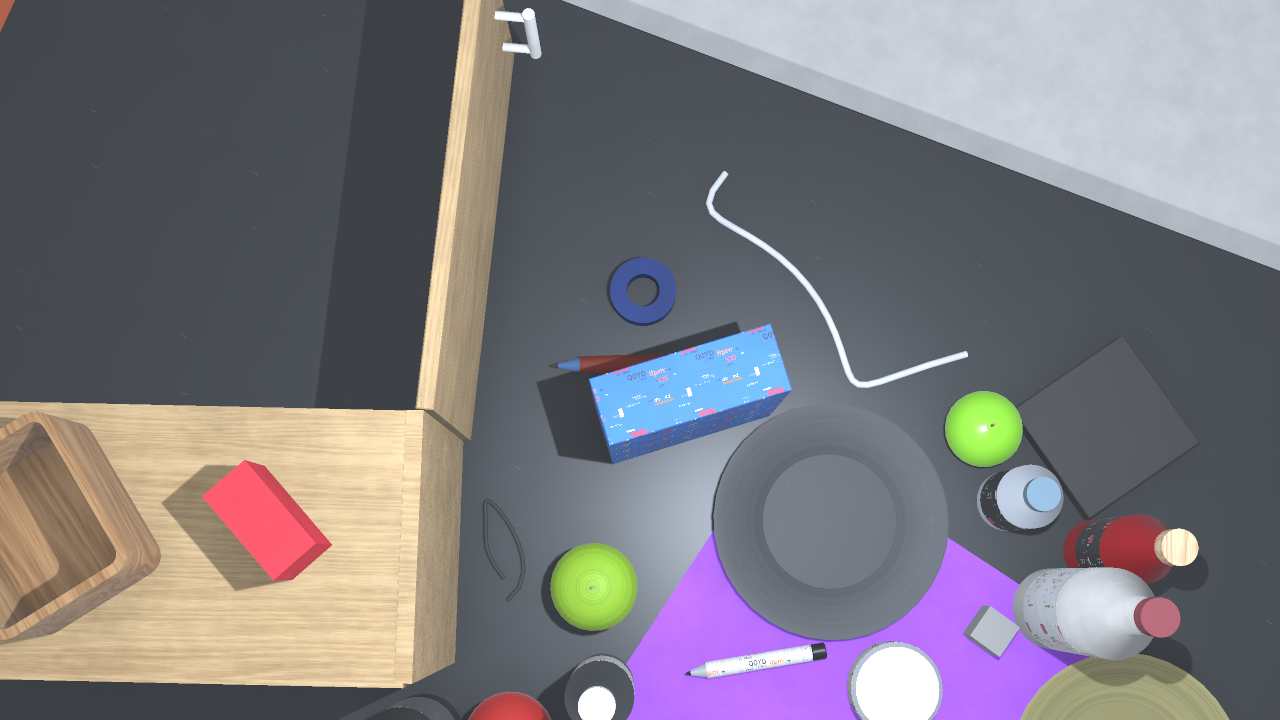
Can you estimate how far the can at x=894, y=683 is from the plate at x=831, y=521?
Roughly 0.5 ft in a straight line.
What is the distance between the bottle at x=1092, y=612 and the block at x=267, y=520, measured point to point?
About 2.2 ft, straight-line.
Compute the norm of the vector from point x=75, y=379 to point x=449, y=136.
1.7 ft
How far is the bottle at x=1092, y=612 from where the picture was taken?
The bottle at x=1092, y=612 sits about 4.1 ft away.
